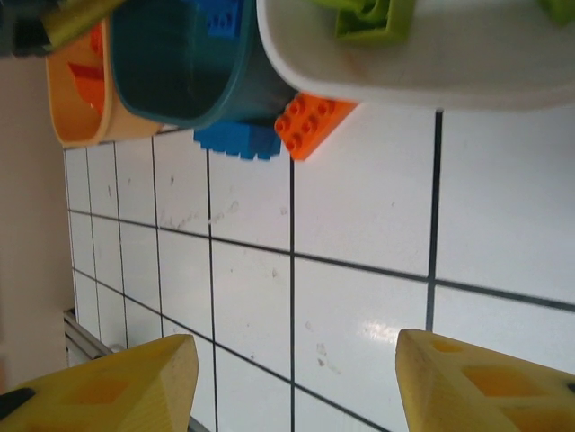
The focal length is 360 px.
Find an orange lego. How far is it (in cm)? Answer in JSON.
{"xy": [308, 121], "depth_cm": 21.7}
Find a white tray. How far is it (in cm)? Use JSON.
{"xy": [496, 54], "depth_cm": 15.8}
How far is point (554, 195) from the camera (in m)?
0.149
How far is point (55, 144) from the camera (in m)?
0.612
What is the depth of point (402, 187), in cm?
19.5
